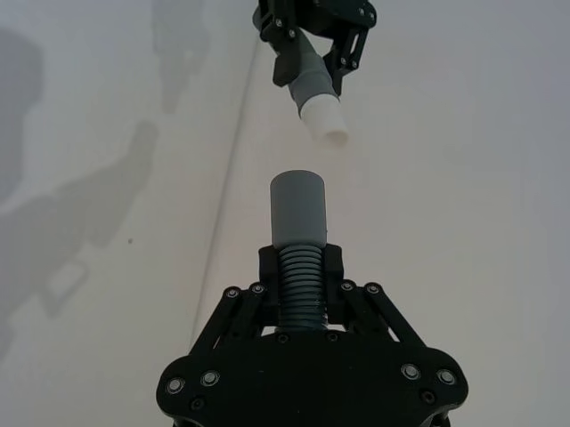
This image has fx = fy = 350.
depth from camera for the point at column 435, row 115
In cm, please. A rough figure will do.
The range from the camera to the point at column 435, row 115 is 49 centimeters.

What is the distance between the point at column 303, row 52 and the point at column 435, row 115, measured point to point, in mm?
From the point at column 303, row 52 to the point at column 435, row 115 it is 348 millimeters.

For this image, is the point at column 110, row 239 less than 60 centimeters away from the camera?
yes

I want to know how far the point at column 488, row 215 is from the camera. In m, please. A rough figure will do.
The range from the camera to the point at column 488, row 215 is 0.46 meters.

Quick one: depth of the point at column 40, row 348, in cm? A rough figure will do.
The distance between the lens and the point at column 40, row 348 is 31 centimeters.

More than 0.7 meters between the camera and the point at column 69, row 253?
no

